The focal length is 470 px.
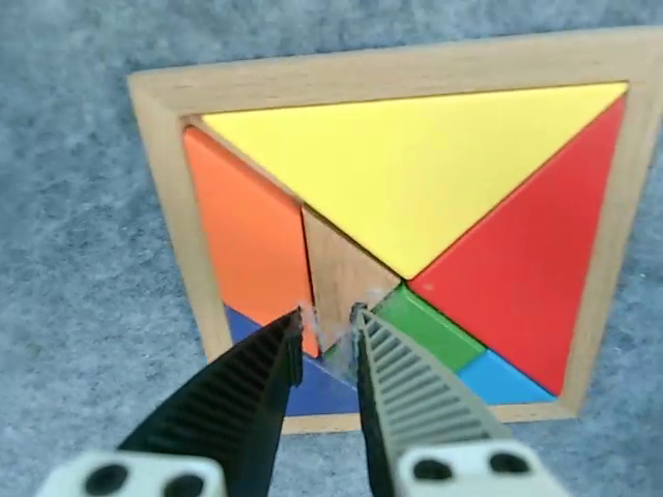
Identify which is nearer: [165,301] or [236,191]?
[236,191]

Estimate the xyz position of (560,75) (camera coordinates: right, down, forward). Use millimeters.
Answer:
(51, -38, 103)

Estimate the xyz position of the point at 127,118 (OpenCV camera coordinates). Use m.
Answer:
(-0.051, -0.033, 0.118)

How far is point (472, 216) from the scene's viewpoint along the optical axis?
0.395 feet

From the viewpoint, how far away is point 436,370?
0.099 m

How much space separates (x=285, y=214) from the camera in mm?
124

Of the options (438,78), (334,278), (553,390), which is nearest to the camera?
(438,78)

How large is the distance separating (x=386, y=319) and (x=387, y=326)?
2.2cm

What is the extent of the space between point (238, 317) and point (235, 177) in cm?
4.6

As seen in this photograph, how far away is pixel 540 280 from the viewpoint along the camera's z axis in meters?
0.130

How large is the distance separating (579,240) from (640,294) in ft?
0.129

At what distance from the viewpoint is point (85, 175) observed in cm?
12.5

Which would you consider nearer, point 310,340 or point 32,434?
point 310,340

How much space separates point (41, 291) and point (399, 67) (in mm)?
123

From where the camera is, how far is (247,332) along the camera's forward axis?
14.5cm

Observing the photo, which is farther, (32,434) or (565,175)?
(32,434)

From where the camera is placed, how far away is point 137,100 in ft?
0.354

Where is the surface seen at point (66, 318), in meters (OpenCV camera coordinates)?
(-0.084, 0.022, 0.149)

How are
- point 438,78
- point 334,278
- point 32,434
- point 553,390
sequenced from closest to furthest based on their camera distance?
point 438,78 → point 334,278 → point 553,390 → point 32,434

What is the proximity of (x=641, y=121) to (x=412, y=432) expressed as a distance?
89mm

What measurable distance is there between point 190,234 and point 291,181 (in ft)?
0.109

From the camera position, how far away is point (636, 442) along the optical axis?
0.583ft

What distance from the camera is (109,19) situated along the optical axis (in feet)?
0.349
